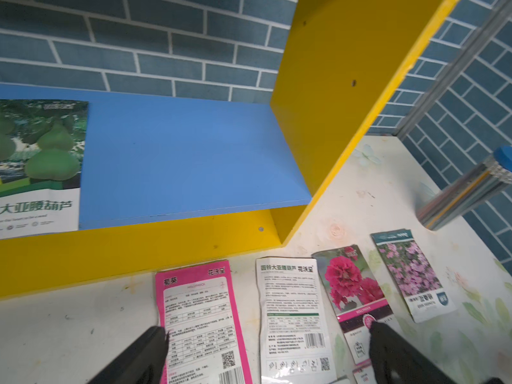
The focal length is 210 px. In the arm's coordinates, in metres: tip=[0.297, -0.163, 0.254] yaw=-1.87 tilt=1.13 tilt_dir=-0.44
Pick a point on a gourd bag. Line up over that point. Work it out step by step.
Gourd bag: at (22, 165)
Going straight down, the gripper lands at: (215, 361)
Gap right in the picture ≈ -0.215 m
Gap up in the picture ≈ 0.138 m
Picture right, in the arm's axes = (cos(yaw), sin(yaw)) = (cos(-1.87), sin(-1.87)) = (-0.295, -0.956)
Picture up, in the arm's axes = (-sin(yaw), cos(yaw)) = (0.956, -0.295)
Move = gap right × picture right + gap up × picture up = -0.215 × (-0.295, -0.956) + 0.138 × (0.956, -0.295) = (0.195, 0.165) m
Target = tip + move = (0.297, -0.163) + (0.195, 0.165) = (0.492, 0.002) m
Length of the move = √(0.195² + 0.165²) = 0.255 m
Lined up before moving (within 0.02 m)? 0.255 ≥ 0.02, so no
